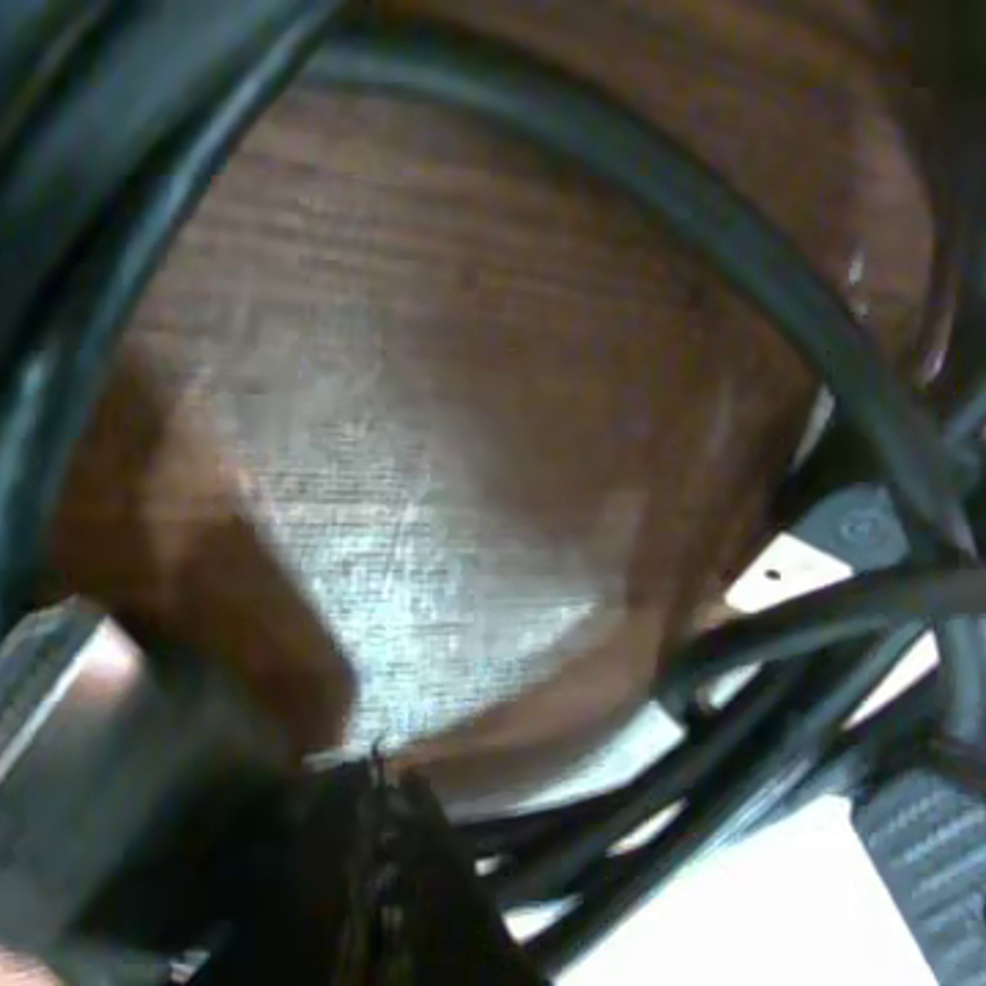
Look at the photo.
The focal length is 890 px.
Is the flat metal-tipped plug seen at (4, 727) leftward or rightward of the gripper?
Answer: The flat metal-tipped plug seen at (4, 727)? left.
